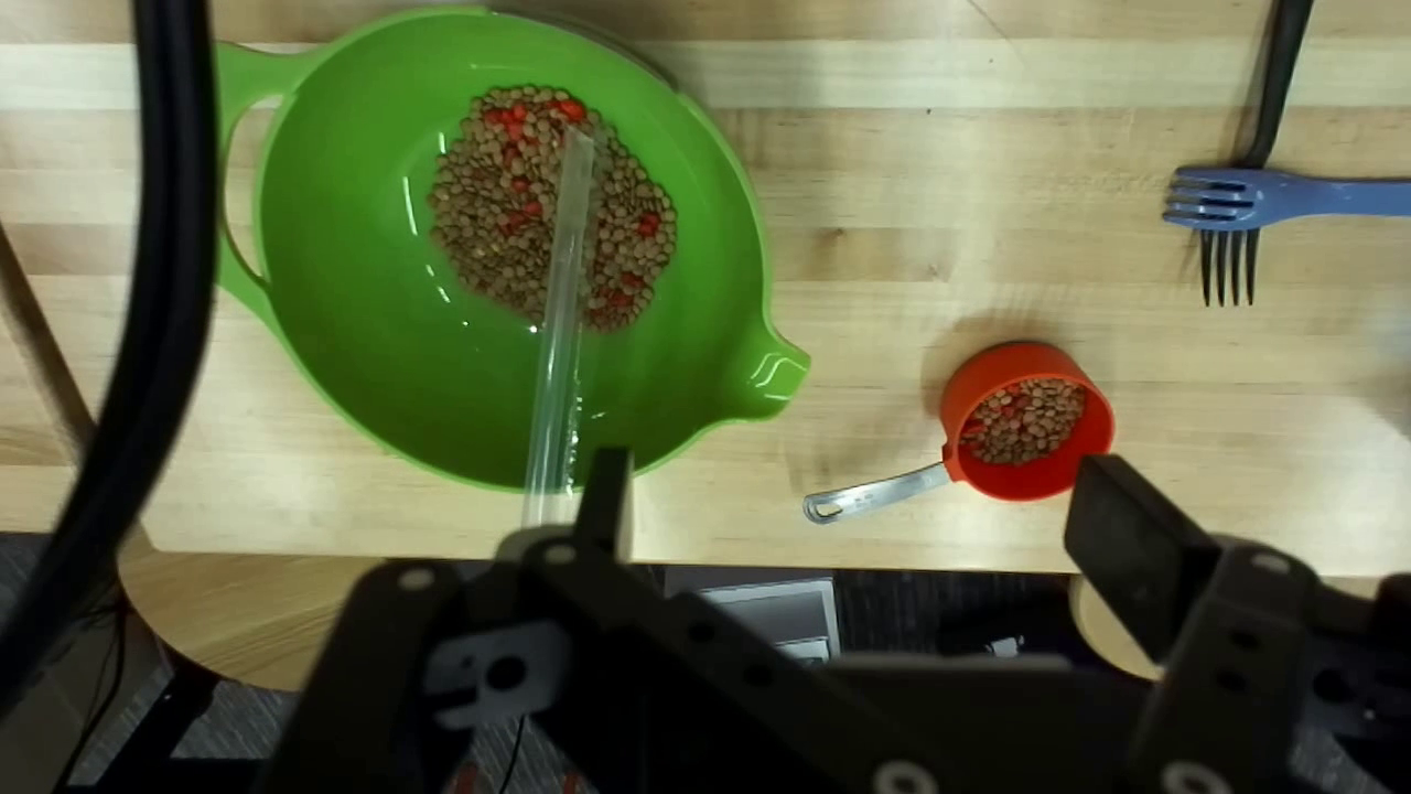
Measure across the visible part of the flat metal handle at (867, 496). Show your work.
Actual size ≈ 7.6 cm
Edges: (803, 513), (948, 475)
Apparent size = √((948 - 803)² + (513 - 475)²) = 150 px
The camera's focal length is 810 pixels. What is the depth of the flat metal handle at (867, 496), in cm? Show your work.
Depth = focal length × actual size / apparent size = 810 × 7.6 / 150 = 41.0 cm
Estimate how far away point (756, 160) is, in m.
0.349
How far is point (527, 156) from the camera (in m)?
0.342
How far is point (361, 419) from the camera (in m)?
0.324
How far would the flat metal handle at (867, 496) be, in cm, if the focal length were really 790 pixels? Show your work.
Depth = focal length × actual size / apparent size = 790 × 7.6 / 150 = 40.0 cm
